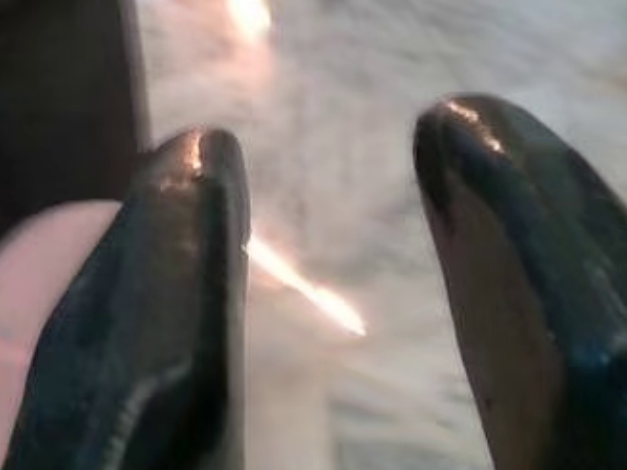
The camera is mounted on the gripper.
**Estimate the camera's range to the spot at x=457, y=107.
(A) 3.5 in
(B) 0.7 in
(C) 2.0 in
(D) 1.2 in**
A

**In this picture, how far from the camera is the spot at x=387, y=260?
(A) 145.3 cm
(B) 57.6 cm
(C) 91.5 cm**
C

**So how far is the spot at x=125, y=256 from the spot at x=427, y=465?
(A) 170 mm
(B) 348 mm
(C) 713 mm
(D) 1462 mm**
C

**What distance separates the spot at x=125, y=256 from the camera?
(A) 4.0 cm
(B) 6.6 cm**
B

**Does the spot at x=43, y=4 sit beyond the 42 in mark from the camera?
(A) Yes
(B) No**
B

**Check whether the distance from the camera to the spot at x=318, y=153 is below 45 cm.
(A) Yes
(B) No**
B

